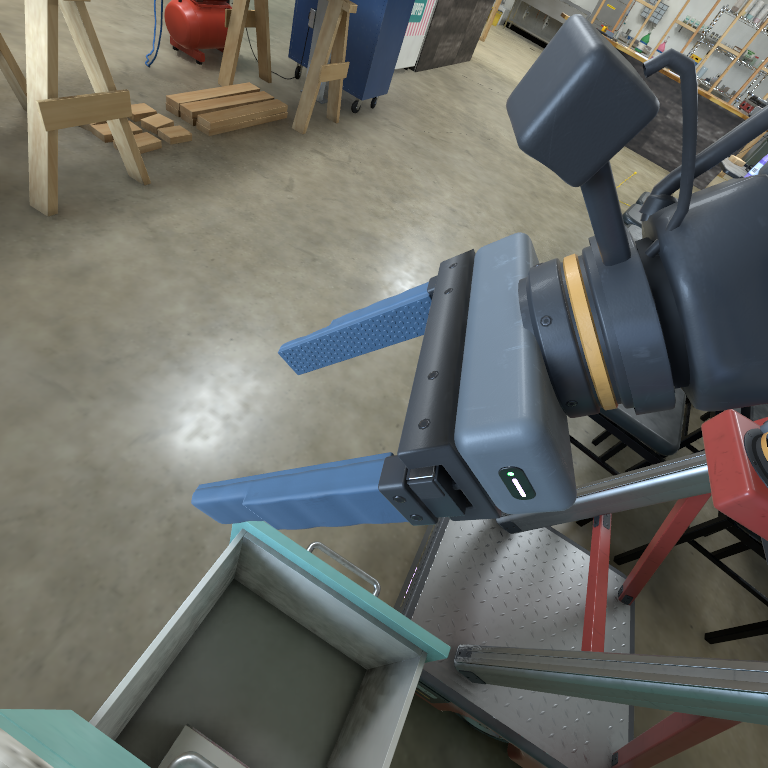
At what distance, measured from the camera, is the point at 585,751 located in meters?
0.873

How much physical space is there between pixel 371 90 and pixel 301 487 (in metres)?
3.750

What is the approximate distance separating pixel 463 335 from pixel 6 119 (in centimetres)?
260.8

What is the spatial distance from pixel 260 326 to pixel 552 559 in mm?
1254

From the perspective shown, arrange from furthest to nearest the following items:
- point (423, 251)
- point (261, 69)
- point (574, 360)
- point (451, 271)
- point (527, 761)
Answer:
1. point (261, 69)
2. point (423, 251)
3. point (527, 761)
4. point (451, 271)
5. point (574, 360)

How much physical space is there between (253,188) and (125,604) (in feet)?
6.314

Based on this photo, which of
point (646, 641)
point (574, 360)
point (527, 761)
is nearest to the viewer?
point (574, 360)

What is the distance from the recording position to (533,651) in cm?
74.9

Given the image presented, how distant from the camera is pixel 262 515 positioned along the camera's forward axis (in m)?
0.184

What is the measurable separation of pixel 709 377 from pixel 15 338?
161.4 cm

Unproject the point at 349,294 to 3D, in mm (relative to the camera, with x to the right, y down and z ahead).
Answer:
(-157, -407, 1840)

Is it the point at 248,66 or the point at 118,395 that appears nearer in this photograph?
the point at 118,395

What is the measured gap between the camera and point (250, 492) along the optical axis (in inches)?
7.18

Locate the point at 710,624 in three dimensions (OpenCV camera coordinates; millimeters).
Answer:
(1139, 839, 1410)

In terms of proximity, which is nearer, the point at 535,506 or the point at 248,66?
the point at 535,506

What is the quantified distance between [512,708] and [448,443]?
1048 mm

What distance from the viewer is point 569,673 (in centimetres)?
67.2

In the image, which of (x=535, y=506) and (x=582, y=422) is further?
(x=582, y=422)

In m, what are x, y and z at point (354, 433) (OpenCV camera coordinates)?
(-0.102, 0.171, 1.396)

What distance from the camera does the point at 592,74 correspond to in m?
0.086

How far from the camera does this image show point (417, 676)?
64.5 cm

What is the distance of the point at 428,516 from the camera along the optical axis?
0.484 ft

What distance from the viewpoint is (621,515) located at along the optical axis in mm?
1579
